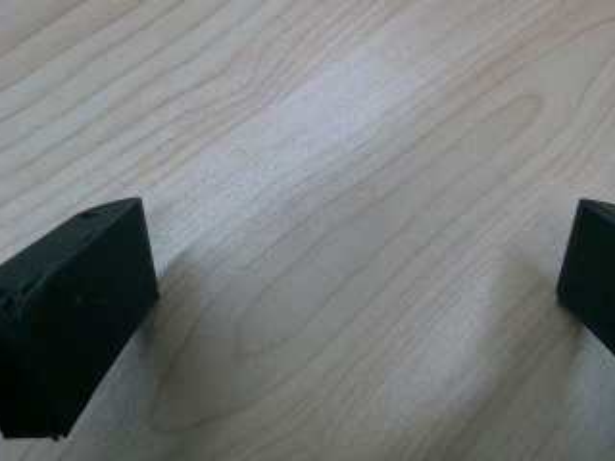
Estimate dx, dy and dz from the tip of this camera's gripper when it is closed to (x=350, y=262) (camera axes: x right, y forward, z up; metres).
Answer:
(0.000, -0.009, -0.012)

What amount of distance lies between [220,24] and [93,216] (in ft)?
0.27

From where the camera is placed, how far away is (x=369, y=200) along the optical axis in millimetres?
103

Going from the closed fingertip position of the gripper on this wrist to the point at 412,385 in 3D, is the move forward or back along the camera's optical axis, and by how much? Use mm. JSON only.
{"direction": "back", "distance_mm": 20}

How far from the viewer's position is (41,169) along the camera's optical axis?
110 millimetres

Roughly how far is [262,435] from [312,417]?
1.1 cm

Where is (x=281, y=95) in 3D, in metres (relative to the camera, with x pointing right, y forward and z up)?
(-0.007, 0.116, 0.038)

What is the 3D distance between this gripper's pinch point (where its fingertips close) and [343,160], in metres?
0.01

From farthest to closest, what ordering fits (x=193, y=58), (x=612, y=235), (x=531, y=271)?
1. (x=193, y=58)
2. (x=531, y=271)
3. (x=612, y=235)

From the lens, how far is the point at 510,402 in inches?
3.35

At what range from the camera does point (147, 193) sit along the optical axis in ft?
0.35

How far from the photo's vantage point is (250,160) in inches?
4.29

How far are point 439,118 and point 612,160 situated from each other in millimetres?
47

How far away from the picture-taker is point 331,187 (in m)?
0.10

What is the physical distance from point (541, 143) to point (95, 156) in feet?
0.39

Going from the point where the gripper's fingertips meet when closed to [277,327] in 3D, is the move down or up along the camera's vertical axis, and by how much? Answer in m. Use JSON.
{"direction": "down", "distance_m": 0.026}

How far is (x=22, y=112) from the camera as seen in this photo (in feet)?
0.38

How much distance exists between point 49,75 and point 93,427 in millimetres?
95

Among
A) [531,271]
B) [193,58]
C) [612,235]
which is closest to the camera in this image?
[612,235]

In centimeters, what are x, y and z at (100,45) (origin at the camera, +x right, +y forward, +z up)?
(-6.0, 12.5, 5.4)

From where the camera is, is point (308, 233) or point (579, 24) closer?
point (308, 233)

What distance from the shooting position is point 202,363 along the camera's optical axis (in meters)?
0.09

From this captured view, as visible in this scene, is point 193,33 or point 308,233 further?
point 193,33

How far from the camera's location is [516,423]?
0.274 ft

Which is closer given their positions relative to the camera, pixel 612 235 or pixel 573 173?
pixel 612 235

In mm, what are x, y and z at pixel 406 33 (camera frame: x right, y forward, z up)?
(30, 123, 59)

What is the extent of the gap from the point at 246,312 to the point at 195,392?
0.02 m
